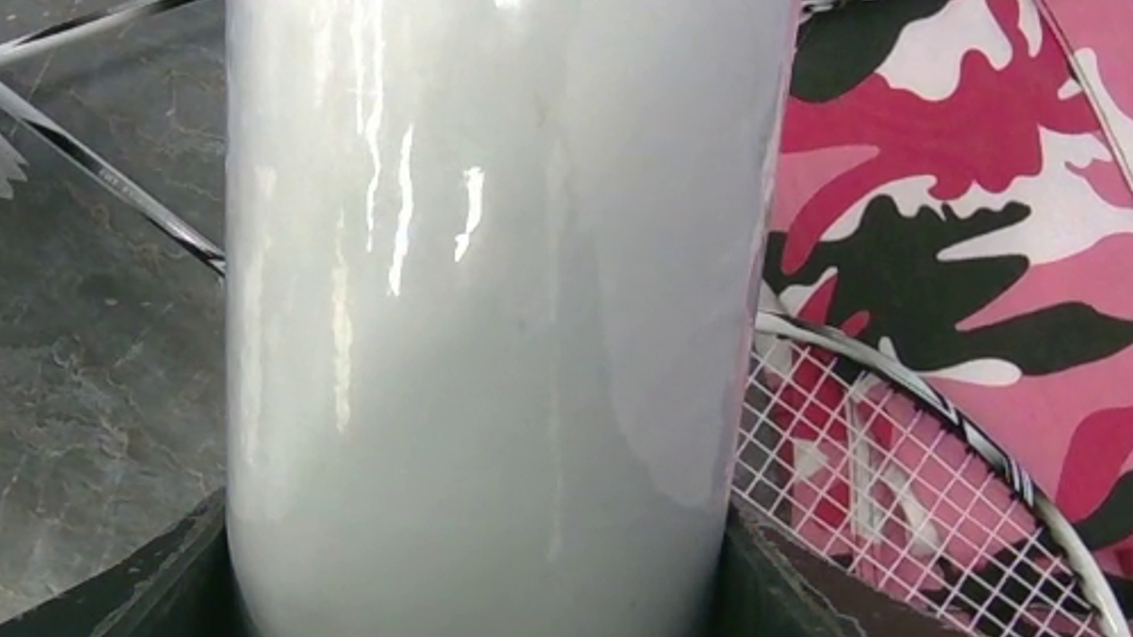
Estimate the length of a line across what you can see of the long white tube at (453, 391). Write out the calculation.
Actual size ~ 5.6 cm
Opposite edges: (230, 391), (738, 391)
Size in pixels = 738 - 230 = 508 px
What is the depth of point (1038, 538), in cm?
30.5
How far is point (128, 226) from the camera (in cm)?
34.6
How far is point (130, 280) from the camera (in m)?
0.341
